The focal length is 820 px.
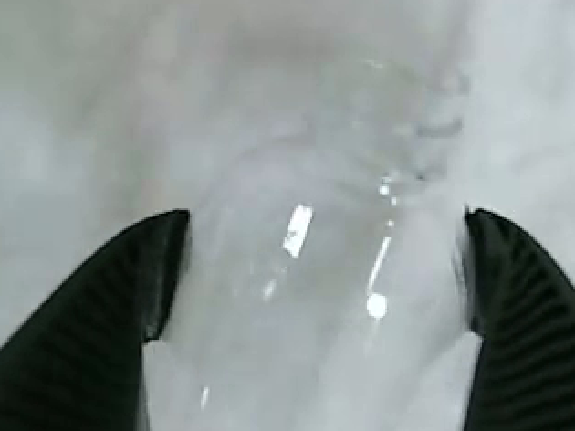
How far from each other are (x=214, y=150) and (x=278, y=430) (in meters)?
0.058

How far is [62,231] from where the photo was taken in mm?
145

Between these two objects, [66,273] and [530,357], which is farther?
[66,273]

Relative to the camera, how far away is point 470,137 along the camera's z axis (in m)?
0.133

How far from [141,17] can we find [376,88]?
0.039 metres

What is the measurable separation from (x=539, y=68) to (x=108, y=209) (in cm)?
7.5

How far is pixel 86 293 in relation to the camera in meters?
0.113

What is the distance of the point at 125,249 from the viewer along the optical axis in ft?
0.407

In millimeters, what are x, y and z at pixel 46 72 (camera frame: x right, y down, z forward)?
(-39, -23, 133)

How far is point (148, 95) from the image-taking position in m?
0.134

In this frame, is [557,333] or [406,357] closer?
[557,333]

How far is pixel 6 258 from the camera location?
14.8cm

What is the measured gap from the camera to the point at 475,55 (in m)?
0.128

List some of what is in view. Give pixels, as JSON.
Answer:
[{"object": "clear bottle", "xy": [296, 351]}]

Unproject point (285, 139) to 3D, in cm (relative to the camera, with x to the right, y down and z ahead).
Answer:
(0.0, -1.3, 13.5)

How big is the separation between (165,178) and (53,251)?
25 mm

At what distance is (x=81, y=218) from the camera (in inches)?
5.67
